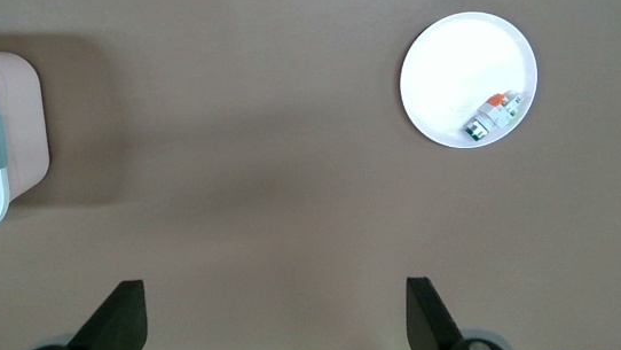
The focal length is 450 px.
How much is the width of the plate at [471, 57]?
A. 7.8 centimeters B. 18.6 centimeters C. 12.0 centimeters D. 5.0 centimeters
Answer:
B
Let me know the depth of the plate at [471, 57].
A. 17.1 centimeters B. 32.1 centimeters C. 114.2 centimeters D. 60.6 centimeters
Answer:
D
